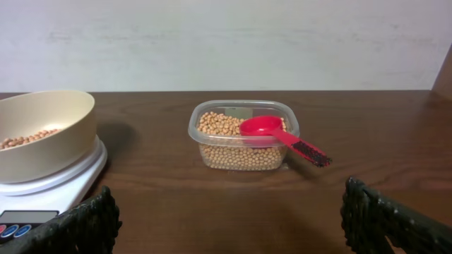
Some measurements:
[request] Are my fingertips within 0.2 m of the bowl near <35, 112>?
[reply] no
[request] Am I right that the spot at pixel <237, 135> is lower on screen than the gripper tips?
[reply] no
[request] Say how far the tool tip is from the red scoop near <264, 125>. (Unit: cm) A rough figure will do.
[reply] 26 cm
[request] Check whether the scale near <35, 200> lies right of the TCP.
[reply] no
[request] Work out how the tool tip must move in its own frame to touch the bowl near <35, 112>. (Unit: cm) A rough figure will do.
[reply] 30 cm left / 6 cm down / 26 cm forward
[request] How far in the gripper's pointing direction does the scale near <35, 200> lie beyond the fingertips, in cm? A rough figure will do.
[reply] 14 cm
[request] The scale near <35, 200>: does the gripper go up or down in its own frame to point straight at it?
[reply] down
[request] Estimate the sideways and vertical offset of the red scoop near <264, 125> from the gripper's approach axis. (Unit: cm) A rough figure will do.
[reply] 6 cm right / 7 cm down
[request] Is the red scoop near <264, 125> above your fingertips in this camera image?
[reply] yes
